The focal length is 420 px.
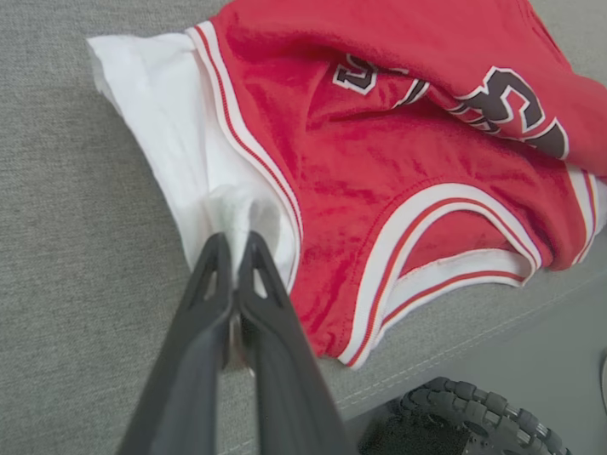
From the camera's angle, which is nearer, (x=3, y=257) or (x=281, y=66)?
(x=3, y=257)

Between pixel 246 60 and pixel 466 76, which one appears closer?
pixel 246 60

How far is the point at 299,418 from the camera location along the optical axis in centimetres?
6.3

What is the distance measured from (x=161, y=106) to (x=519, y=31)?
314 millimetres

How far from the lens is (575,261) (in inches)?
13.15

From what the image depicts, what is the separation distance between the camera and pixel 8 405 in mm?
132

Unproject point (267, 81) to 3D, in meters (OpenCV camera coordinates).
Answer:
(-0.017, -0.070, 0.197)

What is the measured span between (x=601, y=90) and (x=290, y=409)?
33.3 centimetres

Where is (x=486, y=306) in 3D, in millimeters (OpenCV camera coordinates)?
(114, 50, 291)

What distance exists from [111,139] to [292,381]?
13.8 cm

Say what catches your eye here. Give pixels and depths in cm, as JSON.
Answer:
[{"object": "white sleeve", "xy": [187, 121], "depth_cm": 14.3}]

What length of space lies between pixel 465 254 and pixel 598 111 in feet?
0.424

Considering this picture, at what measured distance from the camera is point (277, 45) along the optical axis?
0.638ft

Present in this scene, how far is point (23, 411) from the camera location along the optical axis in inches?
5.31

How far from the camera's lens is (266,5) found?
207 millimetres

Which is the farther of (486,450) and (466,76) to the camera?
(486,450)

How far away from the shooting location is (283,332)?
0.243ft

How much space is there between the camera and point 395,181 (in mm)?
246
